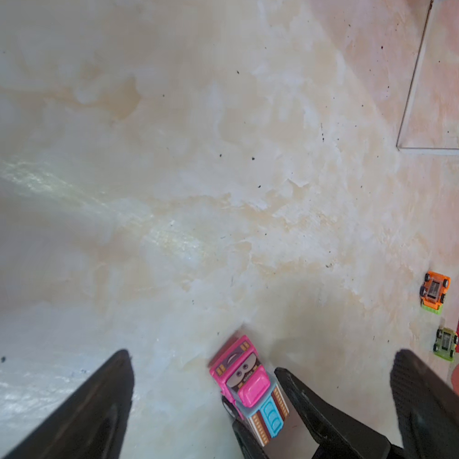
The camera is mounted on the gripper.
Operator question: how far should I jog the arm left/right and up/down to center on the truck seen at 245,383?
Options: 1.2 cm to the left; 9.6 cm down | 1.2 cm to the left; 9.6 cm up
1.2 cm to the left; 9.6 cm down
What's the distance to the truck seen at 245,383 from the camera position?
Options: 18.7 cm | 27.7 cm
18.7 cm
